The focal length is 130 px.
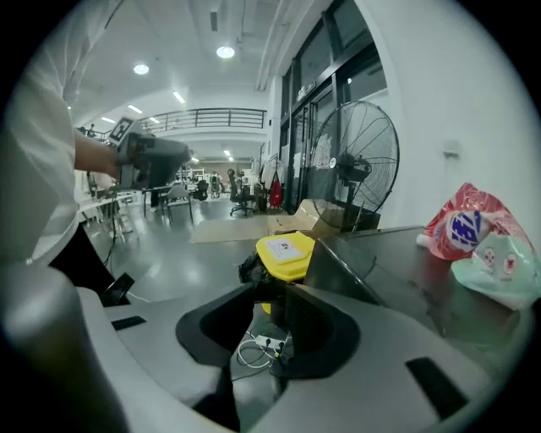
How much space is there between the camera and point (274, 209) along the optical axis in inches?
137.61

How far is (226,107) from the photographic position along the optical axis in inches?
142.23

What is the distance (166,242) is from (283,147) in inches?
144.83

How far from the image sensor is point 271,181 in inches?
121.92

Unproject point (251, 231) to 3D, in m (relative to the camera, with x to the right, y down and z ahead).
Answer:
(-0.361, 0.216, 2.281)

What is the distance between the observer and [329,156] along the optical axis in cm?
165.7

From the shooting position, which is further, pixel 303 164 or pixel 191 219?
pixel 191 219

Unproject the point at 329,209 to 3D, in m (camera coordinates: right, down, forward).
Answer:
(0.557, -0.097, 1.168)

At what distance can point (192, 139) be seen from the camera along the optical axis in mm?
3704

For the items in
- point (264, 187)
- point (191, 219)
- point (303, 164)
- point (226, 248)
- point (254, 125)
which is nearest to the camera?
point (226, 248)

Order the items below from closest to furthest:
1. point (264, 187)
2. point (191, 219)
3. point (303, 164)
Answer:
point (303, 164) < point (191, 219) < point (264, 187)

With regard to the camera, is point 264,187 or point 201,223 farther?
point 264,187

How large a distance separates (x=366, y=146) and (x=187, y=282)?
2.290m

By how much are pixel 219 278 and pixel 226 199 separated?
4179mm

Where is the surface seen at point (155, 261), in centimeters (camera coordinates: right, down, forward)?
(-148.3, 54.4, 126.5)

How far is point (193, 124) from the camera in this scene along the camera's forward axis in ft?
11.713

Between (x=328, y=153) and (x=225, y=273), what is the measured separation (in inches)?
81.61

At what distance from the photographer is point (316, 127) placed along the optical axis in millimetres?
1879

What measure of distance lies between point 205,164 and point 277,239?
500.1 centimetres

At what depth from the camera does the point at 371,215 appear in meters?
1.086

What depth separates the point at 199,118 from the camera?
11.584 ft

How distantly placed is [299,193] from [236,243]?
1571 mm

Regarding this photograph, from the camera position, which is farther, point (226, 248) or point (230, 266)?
point (226, 248)
